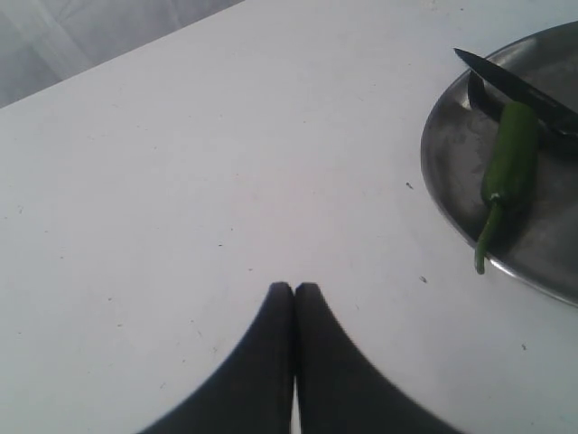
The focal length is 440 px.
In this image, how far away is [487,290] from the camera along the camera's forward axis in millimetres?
228

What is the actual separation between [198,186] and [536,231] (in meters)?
0.243

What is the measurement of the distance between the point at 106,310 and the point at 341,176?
0.186 meters

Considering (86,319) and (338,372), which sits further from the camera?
(86,319)

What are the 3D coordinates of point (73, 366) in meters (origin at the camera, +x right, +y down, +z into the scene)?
(-0.131, 0.104, 0.275)

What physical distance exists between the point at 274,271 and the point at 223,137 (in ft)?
0.557

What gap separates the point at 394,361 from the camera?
217 millimetres

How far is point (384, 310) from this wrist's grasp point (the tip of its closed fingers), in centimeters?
13.1

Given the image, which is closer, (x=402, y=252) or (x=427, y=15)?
(x=402, y=252)

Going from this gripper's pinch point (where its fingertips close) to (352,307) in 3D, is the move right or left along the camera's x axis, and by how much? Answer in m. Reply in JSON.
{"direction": "right", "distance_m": 0.034}

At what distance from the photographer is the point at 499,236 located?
24.5 cm

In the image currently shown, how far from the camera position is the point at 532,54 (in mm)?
341

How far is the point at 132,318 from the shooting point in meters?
0.288

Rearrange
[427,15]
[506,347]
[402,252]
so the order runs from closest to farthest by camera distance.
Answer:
1. [506,347]
2. [402,252]
3. [427,15]

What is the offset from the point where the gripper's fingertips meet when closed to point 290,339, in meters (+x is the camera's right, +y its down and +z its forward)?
(-0.001, -0.003, -0.031)

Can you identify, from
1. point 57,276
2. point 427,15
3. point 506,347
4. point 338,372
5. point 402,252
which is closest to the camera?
point 338,372

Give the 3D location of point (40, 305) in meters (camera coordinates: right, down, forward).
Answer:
(-0.177, 0.078, 0.322)

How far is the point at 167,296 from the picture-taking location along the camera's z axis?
0.959 ft

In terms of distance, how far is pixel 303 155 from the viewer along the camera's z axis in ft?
1.153

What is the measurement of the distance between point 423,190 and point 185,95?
303mm

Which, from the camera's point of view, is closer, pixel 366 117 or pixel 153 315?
pixel 153 315

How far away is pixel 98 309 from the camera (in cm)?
30.2

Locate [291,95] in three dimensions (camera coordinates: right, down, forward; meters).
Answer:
(0.004, -0.096, 0.422)

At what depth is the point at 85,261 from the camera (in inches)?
13.42

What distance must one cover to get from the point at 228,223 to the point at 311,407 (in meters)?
0.261

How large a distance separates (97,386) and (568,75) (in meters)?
0.374

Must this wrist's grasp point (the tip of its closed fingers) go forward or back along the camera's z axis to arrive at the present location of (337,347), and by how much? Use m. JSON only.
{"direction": "back", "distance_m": 0.036}
